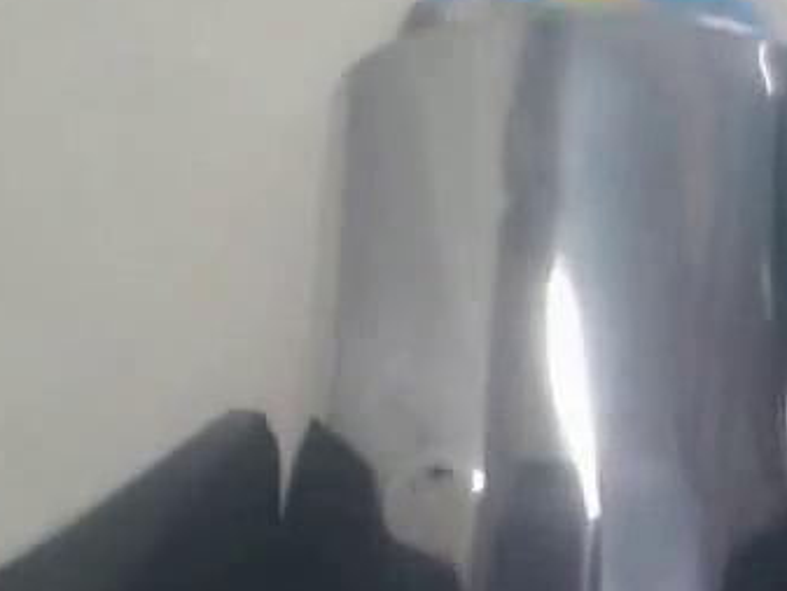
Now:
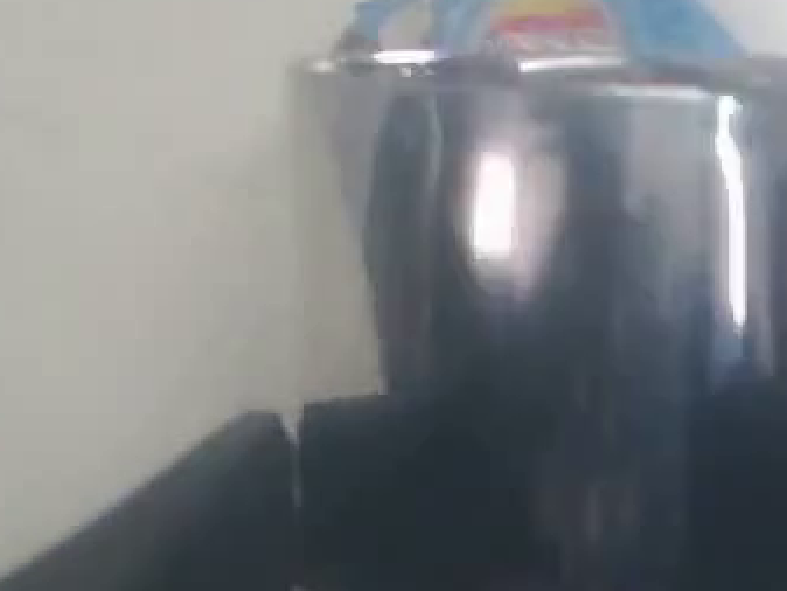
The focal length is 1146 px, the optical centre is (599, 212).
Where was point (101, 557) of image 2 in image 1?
on the gripper
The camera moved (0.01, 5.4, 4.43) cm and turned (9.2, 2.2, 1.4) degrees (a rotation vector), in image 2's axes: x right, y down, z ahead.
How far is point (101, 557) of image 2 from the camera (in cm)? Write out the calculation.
Same point in image 1: it moves with the camera, so can't triangulate
Estimated depth ~ 8.6 cm
